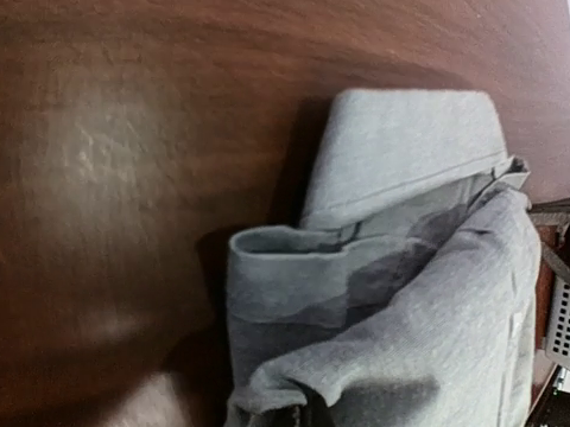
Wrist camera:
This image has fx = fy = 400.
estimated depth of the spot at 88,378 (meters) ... 0.087
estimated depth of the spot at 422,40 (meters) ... 0.173
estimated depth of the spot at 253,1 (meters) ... 0.110
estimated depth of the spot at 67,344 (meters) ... 0.084
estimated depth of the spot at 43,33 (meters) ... 0.074
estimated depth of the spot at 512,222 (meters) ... 0.168
